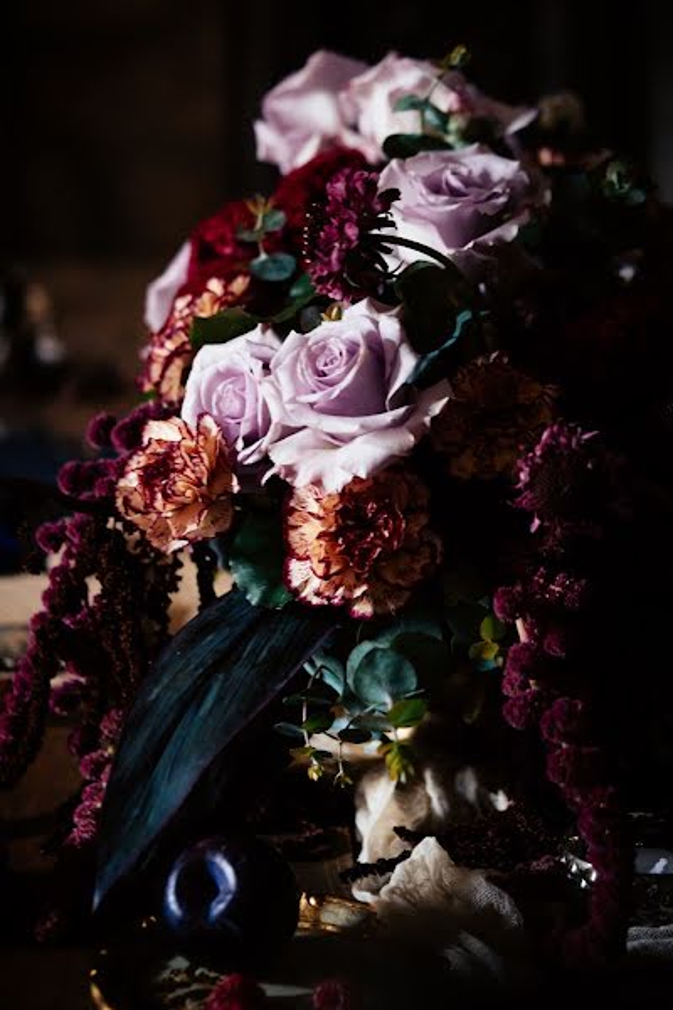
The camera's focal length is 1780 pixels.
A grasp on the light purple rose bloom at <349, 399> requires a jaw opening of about 8.9 centimetres.
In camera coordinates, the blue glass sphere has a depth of 75.4 centimetres.
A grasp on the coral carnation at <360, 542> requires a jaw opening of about 6.9 centimetres.
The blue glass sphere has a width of 5.9 centimetres.
